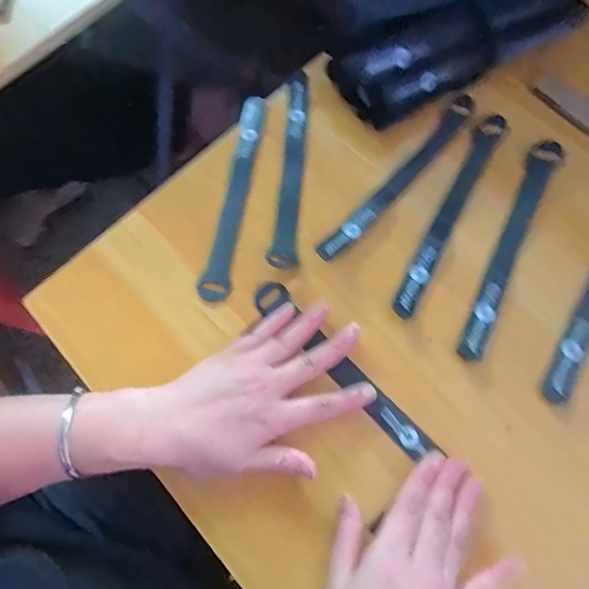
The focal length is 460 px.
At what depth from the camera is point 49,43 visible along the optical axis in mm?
439

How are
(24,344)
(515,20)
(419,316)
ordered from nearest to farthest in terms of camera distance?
(419,316) → (515,20) → (24,344)

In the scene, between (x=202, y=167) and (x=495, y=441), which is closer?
(x=495, y=441)

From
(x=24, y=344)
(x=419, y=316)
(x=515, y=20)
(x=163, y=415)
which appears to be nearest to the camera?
(x=163, y=415)

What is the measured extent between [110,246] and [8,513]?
0.731 feet

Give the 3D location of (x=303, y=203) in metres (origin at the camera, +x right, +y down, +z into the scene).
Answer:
(0.008, -0.078, 0.392)

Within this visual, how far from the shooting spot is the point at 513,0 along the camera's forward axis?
1.268 ft

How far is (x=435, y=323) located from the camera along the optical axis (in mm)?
354

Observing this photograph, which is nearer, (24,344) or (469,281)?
(469,281)

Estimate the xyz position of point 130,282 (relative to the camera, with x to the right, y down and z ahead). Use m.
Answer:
(-0.157, -0.012, 0.439)

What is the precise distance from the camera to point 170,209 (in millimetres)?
418

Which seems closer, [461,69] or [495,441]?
[495,441]

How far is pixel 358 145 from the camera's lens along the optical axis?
0.431m

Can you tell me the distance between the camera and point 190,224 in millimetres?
436

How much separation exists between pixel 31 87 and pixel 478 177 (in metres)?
0.600

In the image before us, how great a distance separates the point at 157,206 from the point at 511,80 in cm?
34.9

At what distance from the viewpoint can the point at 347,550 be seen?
29.1cm

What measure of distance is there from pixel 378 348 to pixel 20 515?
0.300 meters

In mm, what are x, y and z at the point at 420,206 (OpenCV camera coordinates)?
(107, -75, 387)

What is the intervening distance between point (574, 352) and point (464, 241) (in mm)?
117

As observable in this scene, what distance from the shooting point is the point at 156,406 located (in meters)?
0.300

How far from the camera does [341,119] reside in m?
0.440

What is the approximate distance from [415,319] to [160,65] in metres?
0.651
